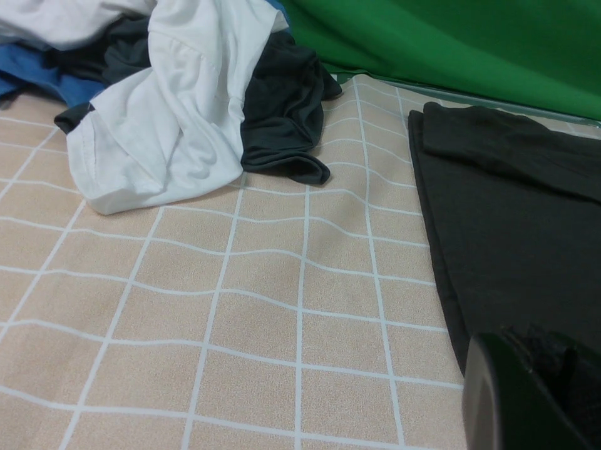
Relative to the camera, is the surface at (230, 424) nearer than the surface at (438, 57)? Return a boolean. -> true
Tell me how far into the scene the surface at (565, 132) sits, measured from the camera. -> 59.2 cm
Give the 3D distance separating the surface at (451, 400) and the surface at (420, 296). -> 7.4 cm
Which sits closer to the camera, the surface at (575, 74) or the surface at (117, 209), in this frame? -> the surface at (117, 209)
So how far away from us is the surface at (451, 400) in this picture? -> 27.7 cm
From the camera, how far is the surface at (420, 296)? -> 33.7 cm
